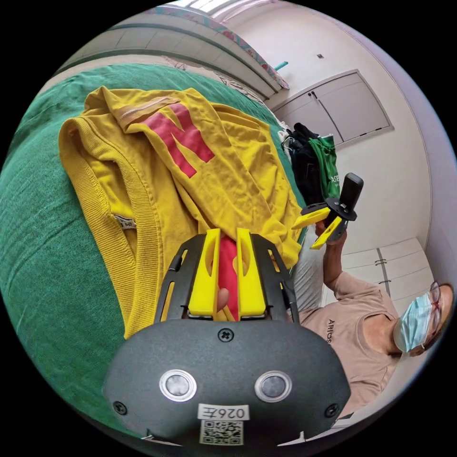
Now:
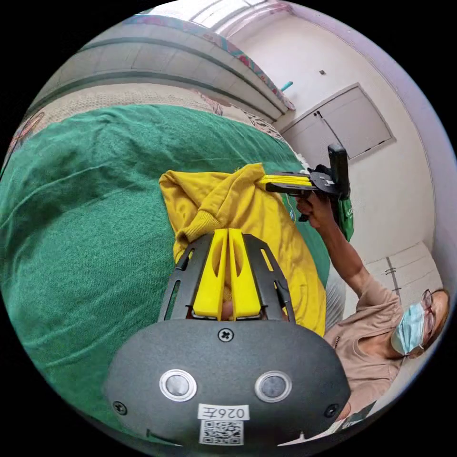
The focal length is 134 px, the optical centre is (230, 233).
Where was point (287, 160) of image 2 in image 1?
[261, 118]
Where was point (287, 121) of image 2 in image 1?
[280, 99]
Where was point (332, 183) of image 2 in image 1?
moved
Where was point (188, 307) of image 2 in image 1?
on the gripper
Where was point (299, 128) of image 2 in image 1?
[292, 107]
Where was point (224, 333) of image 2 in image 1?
on the gripper
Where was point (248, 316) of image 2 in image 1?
on the gripper
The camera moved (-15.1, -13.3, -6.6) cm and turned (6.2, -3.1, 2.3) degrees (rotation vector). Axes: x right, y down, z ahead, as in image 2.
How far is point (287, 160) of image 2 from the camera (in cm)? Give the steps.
Same point in image 1: (261, 118)
Lens distortion: too large to triangulate
Depth ≈ 64.2 cm
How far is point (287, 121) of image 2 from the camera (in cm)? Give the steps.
Same point in image 1: (280, 99)
Lens distortion: too large to triangulate
Depth ≈ 154.2 cm
